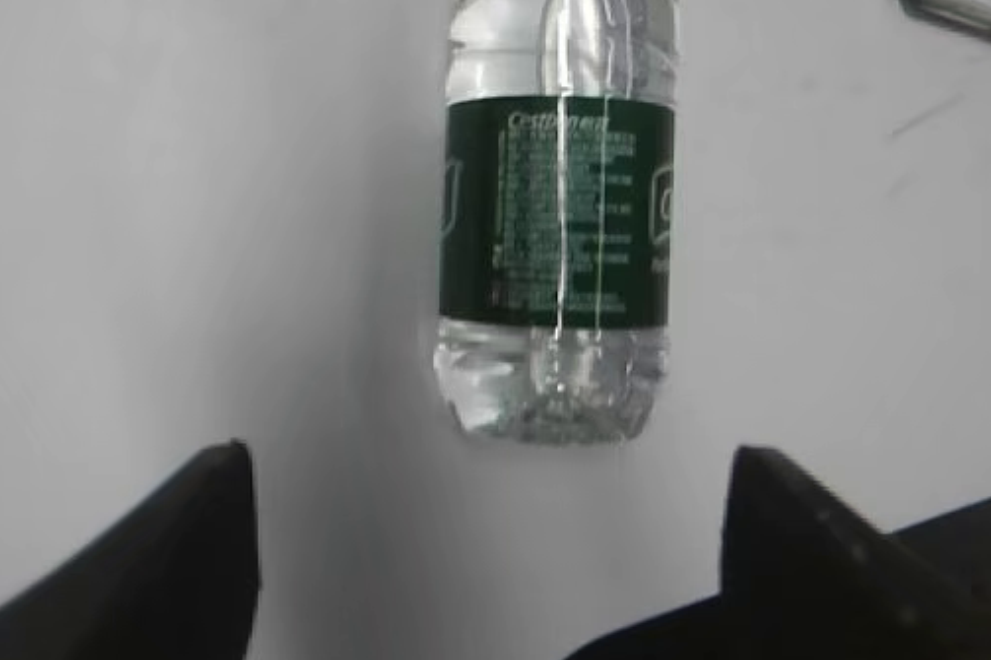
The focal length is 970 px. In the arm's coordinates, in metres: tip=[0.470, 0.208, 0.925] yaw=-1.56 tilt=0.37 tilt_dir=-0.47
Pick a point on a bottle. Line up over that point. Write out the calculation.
Bottle: pixel (560, 85)
Where the gripper would land: (383, 357)
Error right in the image ~ 0.036 m
Error up in the image ~ 0.070 m
Image right, in the arm's axes = (cos(yaw), sin(yaw)) = (cos(-1.56), sin(-1.56)) = (0.011, -1.000)
Image up, in the arm's axes = (-sin(yaw), cos(yaw)) = (1.000, 0.011)
Move = error right * image right + error up * image up = 0.036 * (0.011, -1.000) + 0.070 * (1.000, 0.011) = (0.070, -0.035) m
Target = tip + move = (0.470, 0.208) + (0.070, -0.035) = (0.540, 0.173) m
Length of the move = sqrt(0.070**2 + (-0.035)**2) = 0.078 m
Lined up before moving (within 0.02 m)? 0.078 >= 0.02, so no
